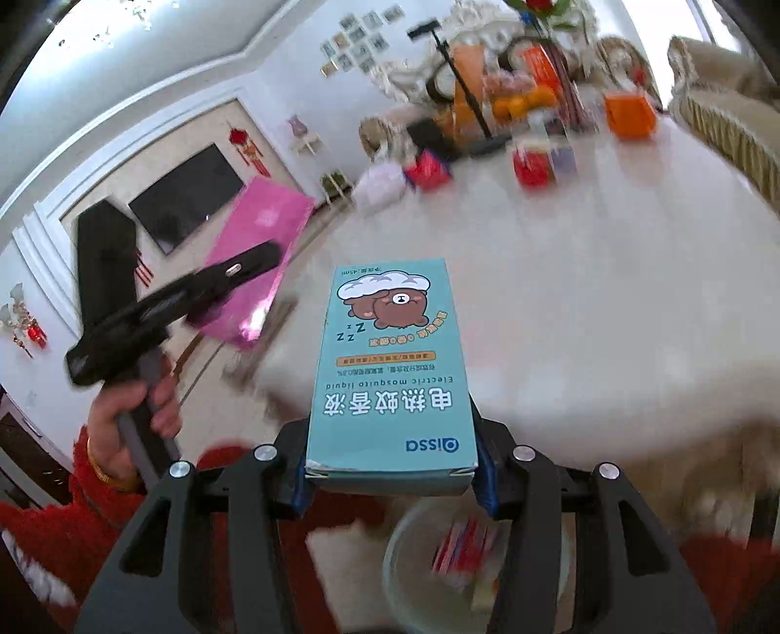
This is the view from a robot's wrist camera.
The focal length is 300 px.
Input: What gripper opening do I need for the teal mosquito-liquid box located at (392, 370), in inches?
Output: about 1.8 in
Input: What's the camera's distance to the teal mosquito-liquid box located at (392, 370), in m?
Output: about 0.089 m
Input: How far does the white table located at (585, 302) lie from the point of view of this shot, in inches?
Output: about 7.1 in
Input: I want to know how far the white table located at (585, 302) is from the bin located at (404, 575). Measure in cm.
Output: about 42.7 cm
